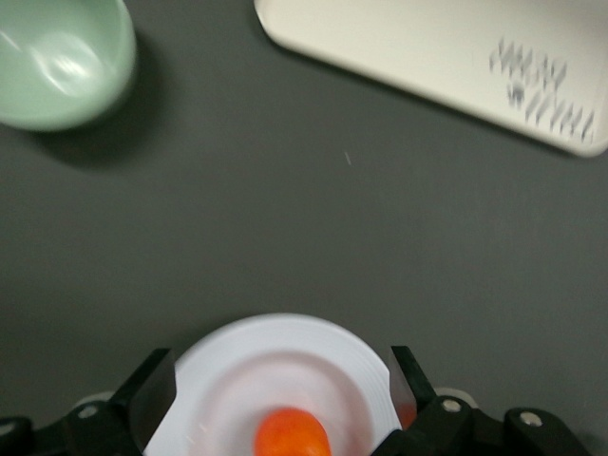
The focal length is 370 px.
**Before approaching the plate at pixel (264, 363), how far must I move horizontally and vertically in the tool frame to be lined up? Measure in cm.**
Left by 2.7 centimeters and down by 6.8 centimeters.

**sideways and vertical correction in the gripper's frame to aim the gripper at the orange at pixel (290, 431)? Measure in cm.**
Left by 0.4 centimeters and down by 11.7 centimeters.

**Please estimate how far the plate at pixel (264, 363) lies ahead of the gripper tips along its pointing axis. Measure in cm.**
15.5 centimeters.

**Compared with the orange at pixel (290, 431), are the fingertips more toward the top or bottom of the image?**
Top.

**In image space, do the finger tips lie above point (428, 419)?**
Yes.

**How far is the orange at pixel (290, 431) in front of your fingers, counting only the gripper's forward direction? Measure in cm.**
13.3 centimeters.

